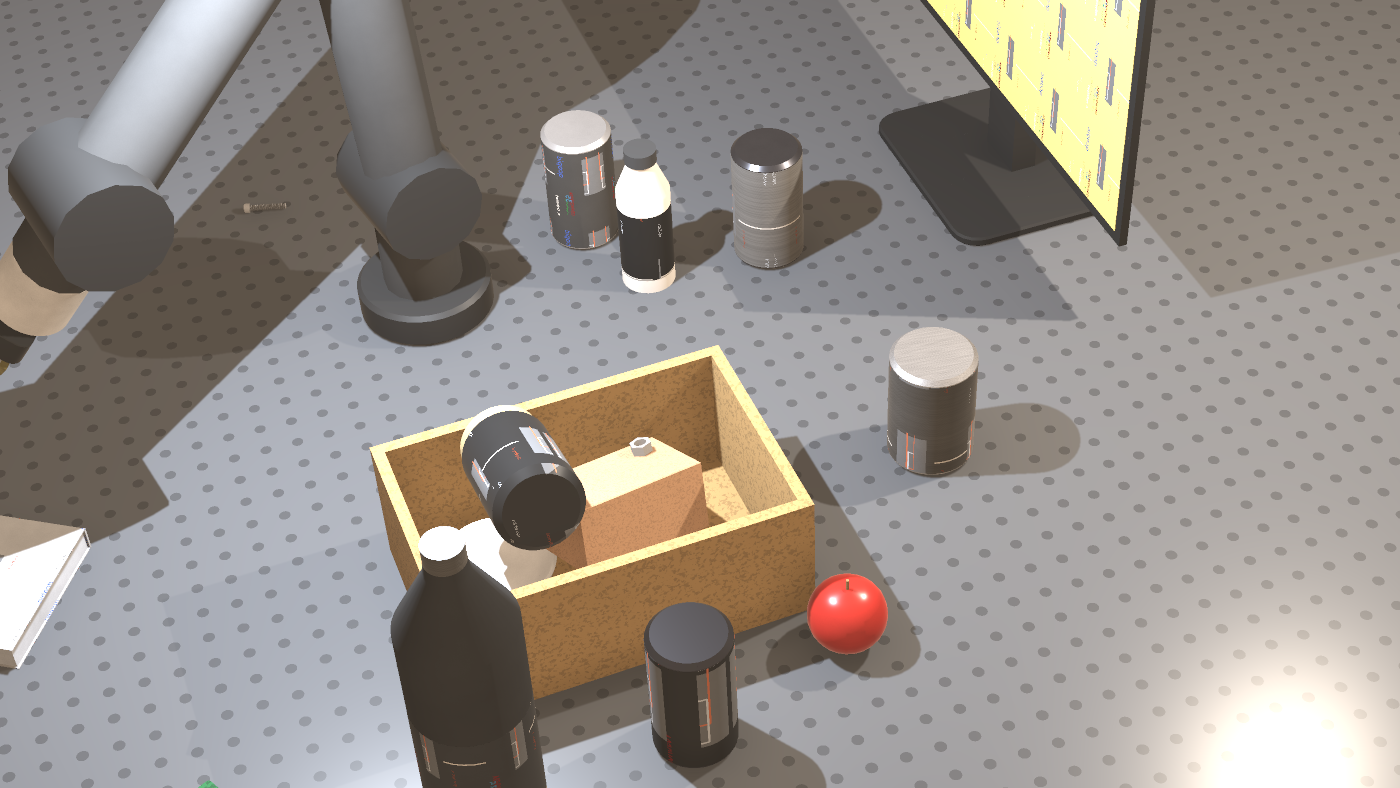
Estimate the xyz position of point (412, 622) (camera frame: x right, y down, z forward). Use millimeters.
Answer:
(-188, 150, 1450)

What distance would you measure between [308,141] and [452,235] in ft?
1.201

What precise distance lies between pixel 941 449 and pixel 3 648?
0.779 metres

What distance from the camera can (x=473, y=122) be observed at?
228.1cm

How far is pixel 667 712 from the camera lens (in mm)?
1630

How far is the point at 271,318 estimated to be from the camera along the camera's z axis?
2.070 m

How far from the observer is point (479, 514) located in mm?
1848

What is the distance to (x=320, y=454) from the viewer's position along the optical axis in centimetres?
193.5

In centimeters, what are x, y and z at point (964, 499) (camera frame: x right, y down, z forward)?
(22.3, 8.9, 186.4)

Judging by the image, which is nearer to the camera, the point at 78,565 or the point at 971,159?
the point at 78,565

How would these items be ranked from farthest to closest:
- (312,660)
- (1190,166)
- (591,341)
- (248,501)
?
(1190,166), (591,341), (248,501), (312,660)

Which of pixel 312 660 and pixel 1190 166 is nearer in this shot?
pixel 312 660

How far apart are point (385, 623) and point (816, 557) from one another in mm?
356

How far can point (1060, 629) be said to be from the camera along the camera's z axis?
175.6 cm

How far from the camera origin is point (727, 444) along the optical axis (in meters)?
1.863

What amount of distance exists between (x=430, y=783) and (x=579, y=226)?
70.2 cm

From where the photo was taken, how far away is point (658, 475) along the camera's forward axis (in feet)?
5.782
